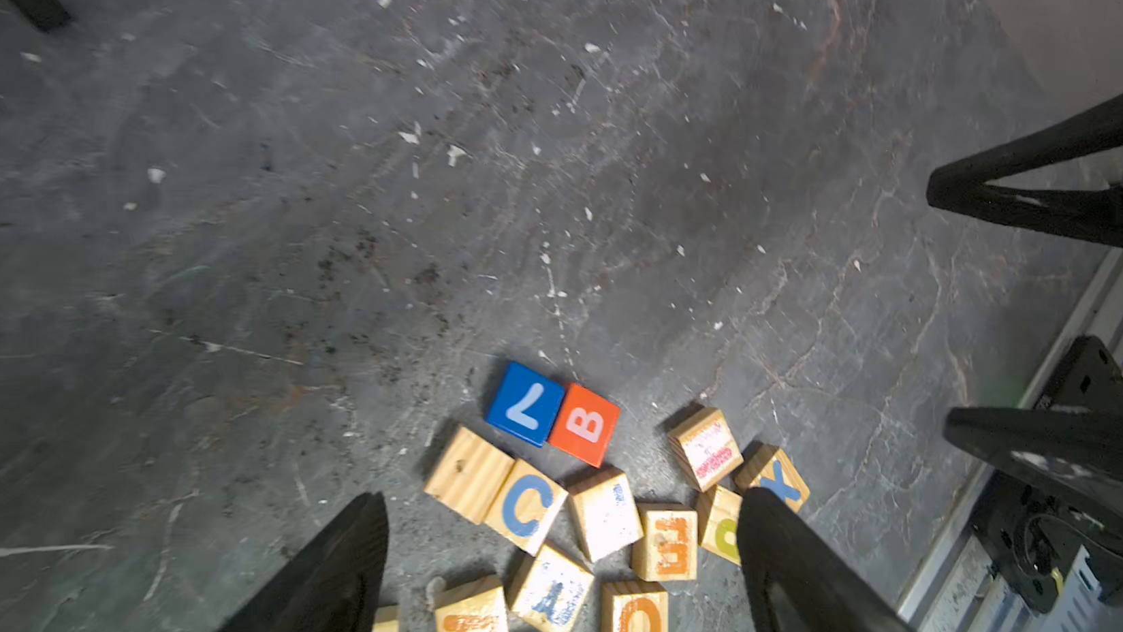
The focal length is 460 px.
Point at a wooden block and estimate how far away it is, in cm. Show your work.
Location: (635, 601)
Opposite edges: (601, 626), (668, 628)
Size in pixels = √((668 − 601)² + (628 − 626)²) = 67 px
Physical size ≈ 3.3 cm
Distance from the camera = focal length × physical size / size in pixels = 460 × 3.3 / 67 = 22.7 cm
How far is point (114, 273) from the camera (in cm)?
19.3
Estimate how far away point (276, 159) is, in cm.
22.0
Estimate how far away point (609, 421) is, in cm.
22.9
